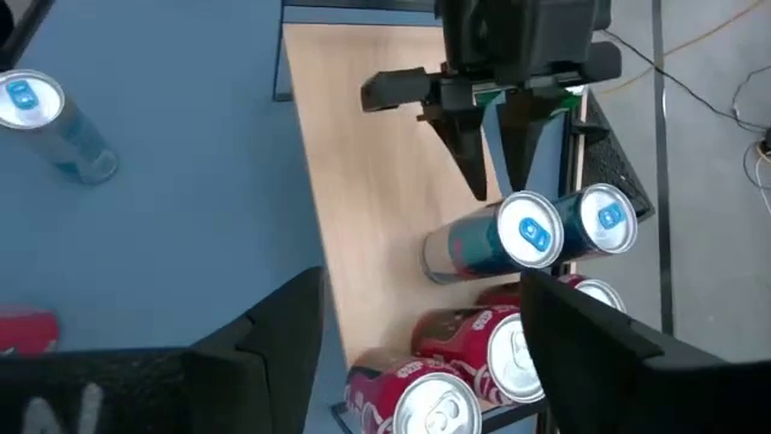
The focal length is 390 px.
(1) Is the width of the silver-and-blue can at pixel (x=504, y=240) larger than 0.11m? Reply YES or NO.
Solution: NO
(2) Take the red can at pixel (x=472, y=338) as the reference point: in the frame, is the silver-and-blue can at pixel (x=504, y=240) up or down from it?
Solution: up
